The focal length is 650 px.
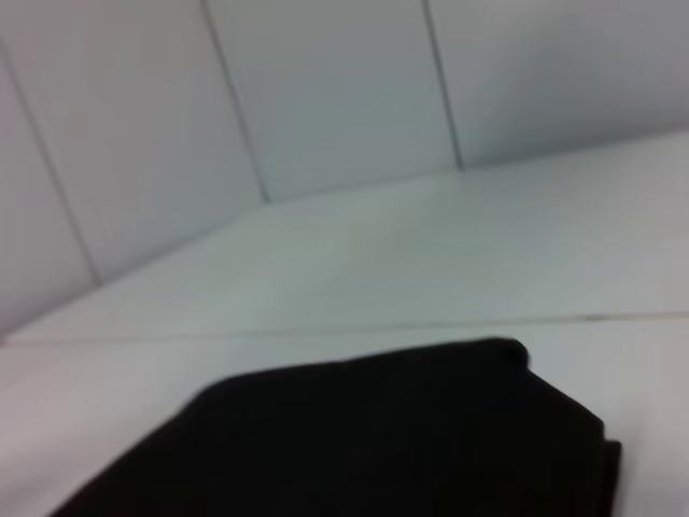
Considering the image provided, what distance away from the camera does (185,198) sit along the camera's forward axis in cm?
111.7

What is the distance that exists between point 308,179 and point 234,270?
1.357ft

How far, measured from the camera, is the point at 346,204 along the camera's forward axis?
3.517 ft

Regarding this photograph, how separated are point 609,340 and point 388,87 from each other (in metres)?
0.760

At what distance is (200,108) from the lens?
1.156 meters

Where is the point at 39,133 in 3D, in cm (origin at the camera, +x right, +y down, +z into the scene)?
(-43.5, -17.8, 91.8)

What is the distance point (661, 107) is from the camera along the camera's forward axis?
2.922 feet

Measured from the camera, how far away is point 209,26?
1.182 meters

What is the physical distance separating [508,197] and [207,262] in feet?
1.413

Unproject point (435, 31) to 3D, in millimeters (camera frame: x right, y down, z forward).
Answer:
(128, -347, 996)

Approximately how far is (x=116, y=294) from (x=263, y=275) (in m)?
0.247

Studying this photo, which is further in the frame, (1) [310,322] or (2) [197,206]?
(2) [197,206]

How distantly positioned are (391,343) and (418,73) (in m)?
0.669

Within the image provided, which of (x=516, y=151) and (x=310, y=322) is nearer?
(x=310, y=322)

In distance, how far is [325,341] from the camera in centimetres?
51.3

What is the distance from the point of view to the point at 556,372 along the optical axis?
1.216 ft

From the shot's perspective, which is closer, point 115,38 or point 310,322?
point 310,322

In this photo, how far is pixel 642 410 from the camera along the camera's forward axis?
12.36 inches

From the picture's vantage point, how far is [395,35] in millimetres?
1027

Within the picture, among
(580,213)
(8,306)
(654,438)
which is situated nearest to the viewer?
(654,438)

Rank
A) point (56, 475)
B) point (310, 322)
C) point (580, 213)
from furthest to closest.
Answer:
1. point (580, 213)
2. point (310, 322)
3. point (56, 475)

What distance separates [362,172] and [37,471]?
815 mm

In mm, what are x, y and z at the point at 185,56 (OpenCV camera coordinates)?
(-286, -352, 1135)
